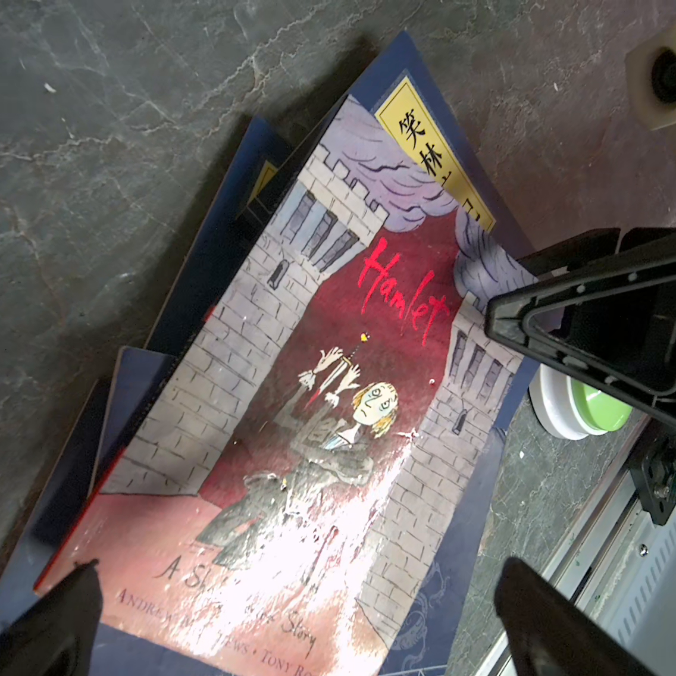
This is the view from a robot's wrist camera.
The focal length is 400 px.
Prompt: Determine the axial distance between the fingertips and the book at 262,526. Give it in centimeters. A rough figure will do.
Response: 4 cm

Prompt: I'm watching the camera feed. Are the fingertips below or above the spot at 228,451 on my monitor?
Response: below

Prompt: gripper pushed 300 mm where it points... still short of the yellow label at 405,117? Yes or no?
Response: no

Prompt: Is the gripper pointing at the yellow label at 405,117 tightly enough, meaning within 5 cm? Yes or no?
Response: no

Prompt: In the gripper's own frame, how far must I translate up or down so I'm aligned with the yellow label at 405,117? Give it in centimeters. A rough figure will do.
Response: up by 10 cm

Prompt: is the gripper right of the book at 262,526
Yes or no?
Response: yes

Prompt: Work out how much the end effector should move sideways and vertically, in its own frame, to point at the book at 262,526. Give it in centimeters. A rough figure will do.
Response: left by 1 cm / down by 3 cm

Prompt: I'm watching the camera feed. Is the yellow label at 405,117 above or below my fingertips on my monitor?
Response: above

